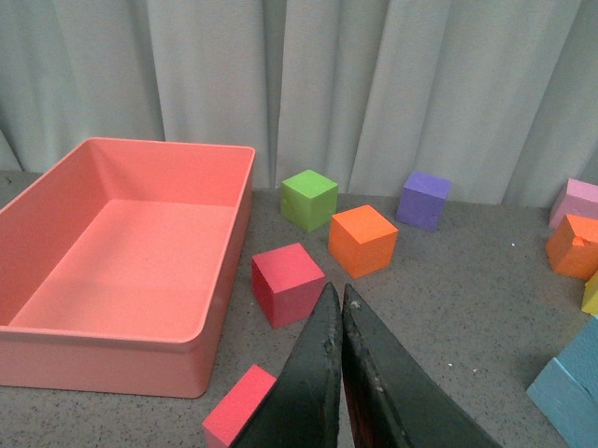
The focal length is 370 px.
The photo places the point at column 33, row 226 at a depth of forty-two centimetres.
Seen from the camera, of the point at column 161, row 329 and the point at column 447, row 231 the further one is the point at column 447, row 231.
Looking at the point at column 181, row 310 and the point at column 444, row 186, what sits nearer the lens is the point at column 181, row 310.
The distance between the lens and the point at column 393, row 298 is forty-five centimetres.
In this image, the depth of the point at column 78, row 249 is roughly forty-nine centimetres.
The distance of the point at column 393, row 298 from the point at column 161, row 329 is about twenty-seven centimetres.
